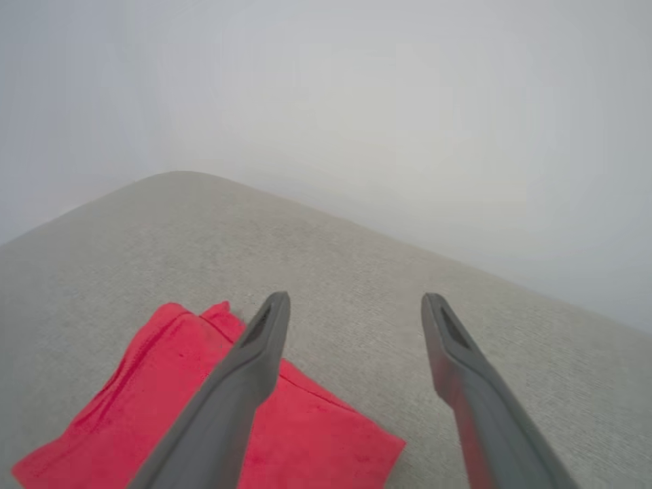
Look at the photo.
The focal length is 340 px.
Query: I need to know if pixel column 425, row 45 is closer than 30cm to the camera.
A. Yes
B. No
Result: B
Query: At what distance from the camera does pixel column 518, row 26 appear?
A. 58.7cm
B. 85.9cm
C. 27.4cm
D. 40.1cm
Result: D
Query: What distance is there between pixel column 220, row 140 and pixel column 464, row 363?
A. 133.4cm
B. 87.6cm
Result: B
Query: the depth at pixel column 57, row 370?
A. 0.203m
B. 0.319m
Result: B
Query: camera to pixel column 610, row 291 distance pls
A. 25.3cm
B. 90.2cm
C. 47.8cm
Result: C
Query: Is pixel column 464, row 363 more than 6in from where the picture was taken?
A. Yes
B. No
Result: B
